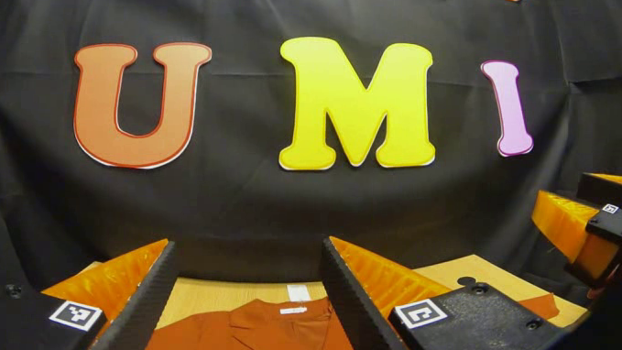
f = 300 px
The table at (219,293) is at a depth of 0.640 metres.
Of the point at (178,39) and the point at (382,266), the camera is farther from the point at (178,39).
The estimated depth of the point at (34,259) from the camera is 0.516 metres.
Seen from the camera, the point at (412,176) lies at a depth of 0.655 metres.
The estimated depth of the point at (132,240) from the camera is 0.601 metres.
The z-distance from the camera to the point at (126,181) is 0.543 metres.
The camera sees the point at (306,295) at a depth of 0.661 metres.
